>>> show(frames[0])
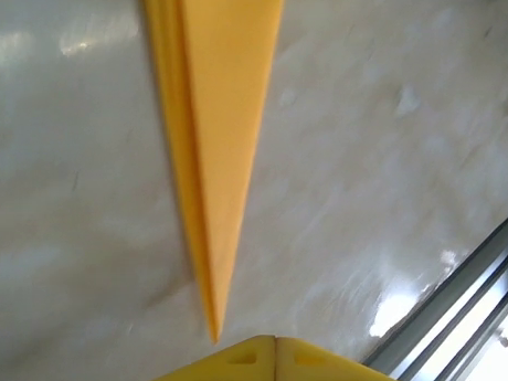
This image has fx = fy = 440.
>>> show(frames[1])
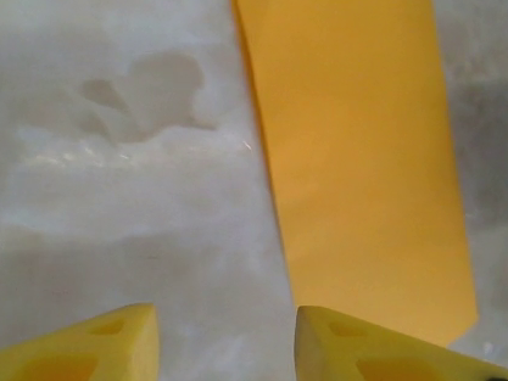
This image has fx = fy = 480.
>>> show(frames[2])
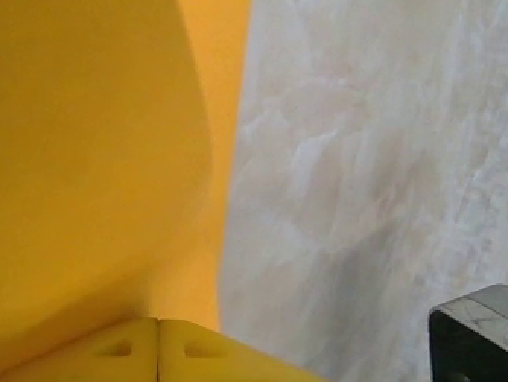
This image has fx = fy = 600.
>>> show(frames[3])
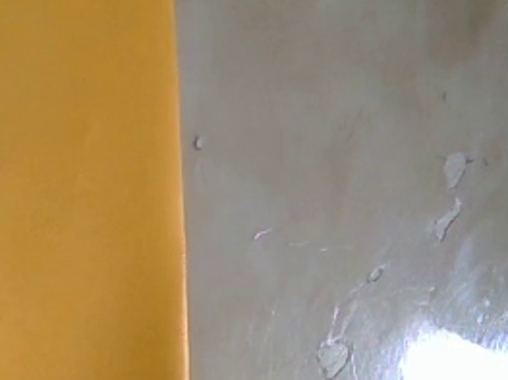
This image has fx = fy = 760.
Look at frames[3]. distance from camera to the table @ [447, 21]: 14 cm.
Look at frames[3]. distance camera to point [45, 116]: 8 cm.
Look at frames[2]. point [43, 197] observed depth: 7 cm.
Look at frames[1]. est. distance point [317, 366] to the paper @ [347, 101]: 13 cm.
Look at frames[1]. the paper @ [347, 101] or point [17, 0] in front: Point [17, 0].
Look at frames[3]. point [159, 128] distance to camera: 9 cm.
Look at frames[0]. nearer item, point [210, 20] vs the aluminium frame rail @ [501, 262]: Point [210, 20].
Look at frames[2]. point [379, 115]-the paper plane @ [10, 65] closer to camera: The paper plane @ [10, 65].
